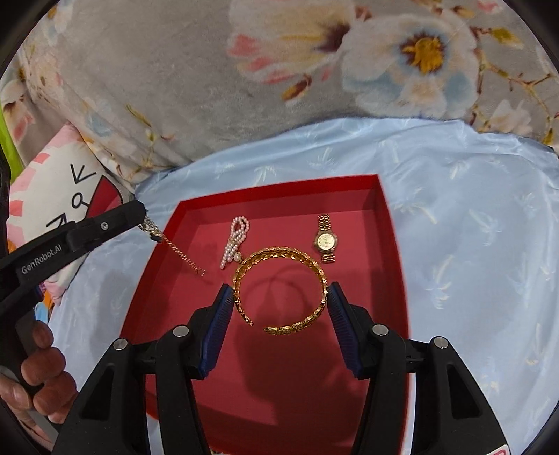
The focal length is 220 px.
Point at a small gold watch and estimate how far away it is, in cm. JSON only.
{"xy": [325, 240], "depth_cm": 20.6}
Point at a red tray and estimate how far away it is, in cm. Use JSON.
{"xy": [274, 394], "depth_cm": 14.0}
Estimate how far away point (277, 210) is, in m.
0.249
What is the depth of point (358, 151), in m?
0.246
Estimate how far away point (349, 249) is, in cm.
20.6
